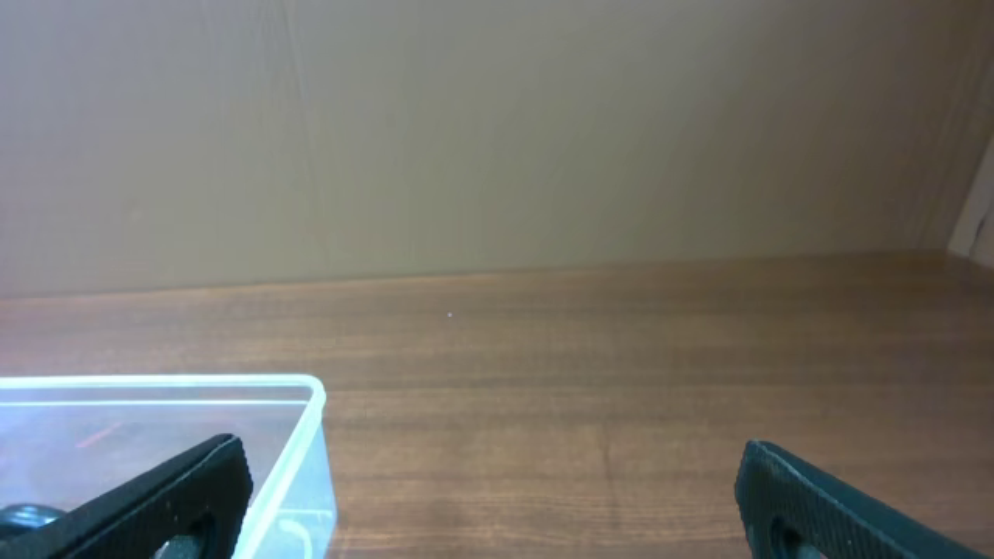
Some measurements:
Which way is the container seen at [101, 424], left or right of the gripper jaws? Left for the container seen at [101, 424].
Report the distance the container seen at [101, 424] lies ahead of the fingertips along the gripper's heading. That'd be 17.0 cm.
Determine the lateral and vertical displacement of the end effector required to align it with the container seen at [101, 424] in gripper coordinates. It's 24.3 cm to the left and 14.0 cm down.
